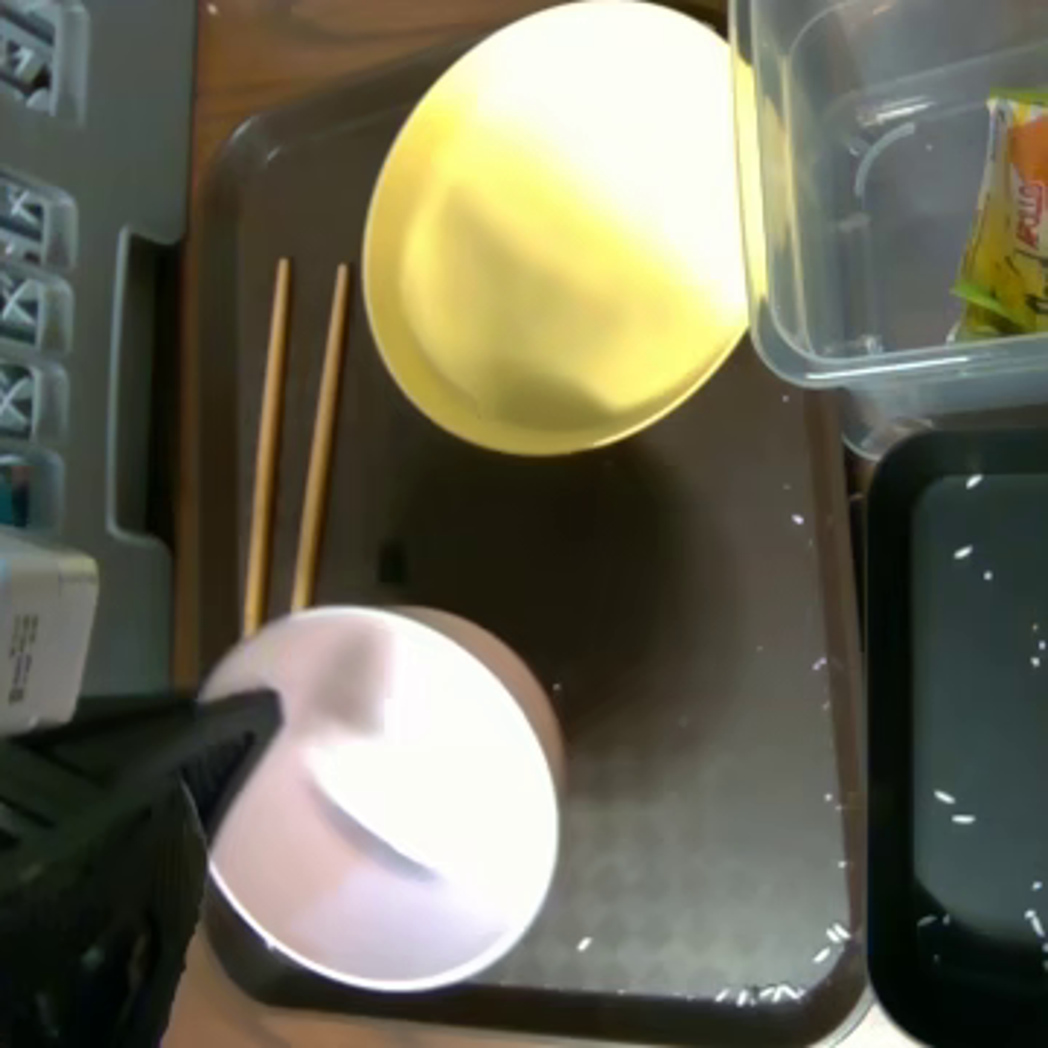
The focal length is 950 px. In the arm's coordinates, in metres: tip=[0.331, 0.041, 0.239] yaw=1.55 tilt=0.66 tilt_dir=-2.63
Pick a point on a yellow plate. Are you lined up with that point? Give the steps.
Yellow plate: pixel (557, 289)
Going straight down, the gripper lands at: (924, 710)
Error right in the picture ≈ -0.141 m
Error up in the picture ≈ 0.166 m
Picture right, in the arm's axes = (cos(yaw), sin(yaw)) = (cos(1.55), sin(1.55)) = (0.021, 1.000)
Picture up, in the arm's axes = (-sin(yaw), cos(yaw)) = (-1.000, 0.021)
Move = error right · picture right + error up · picture up = -0.141 · (0.021, 1.000) + 0.166 · (-1.000, 0.021) = (-0.169, -0.138) m
New position = tip + move = (0.331, 0.041) + (-0.169, -0.138) = (0.162, -0.097) m
Length of the move = √((-0.169)² + (-0.138)²) = 0.218 m
Lined up (within 0.02 m)? 0.218 ≥ 0.02, so no
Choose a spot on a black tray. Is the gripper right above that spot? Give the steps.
Black tray: pixel (976, 711)
Going straight down, the gripper lands at: (924, 710)
Error right in the picture ≈ 0.017 m
Error up in the picture ≈ 0.000 m
Picture right, in the arm's axes = (cos(yaw), sin(yaw)) = (cos(1.55), sin(1.55)) = (0.021, 1.000)
Picture up, in the arm's axes = (-sin(yaw), cos(yaw)) = (-1.000, 0.021)
Move = error right · picture right + error up · picture up = 0.017 · (0.021, 1.000) + 0.000 · (-1.000, 0.021) = (0.000, 0.017) m
New position = tip + move = (0.331, 0.041) + (0.000, 0.017) = (0.331, 0.058) m
Length of the move = √(0.000² + 0.017²) = 0.017 m
Lined up (within 0.02 m)? 0.017 < 0.02, so yes
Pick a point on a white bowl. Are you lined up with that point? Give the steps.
White bowl: pixel (388, 834)
Going straight down, the gripper lands at: (924, 710)
Error right in the picture ≈ -0.167 m
Error up in the picture ≈ -0.042 m
Picture right, in the arm's axes = (cos(yaw), sin(yaw)) = (cos(1.55), sin(1.55)) = (0.021, 1.000)
Picture up, in the arm's axes = (-sin(yaw), cos(yaw)) = (-1.000, 0.021)
Move = error right · picture right + error up · picture up = -0.167 · (0.021, 1.000) + (-0.042) · (-1.000, 0.021) = (0.038, -0.168) m
New position = tip + move = (0.331, 0.041) + (0.038, -0.168) = (0.369, -0.127) m
Length of the move = √(0.038² + (-0.168)²) = 0.172 m
Lined up (within 0.02 m)? 0.172 ≥ 0.02, so no
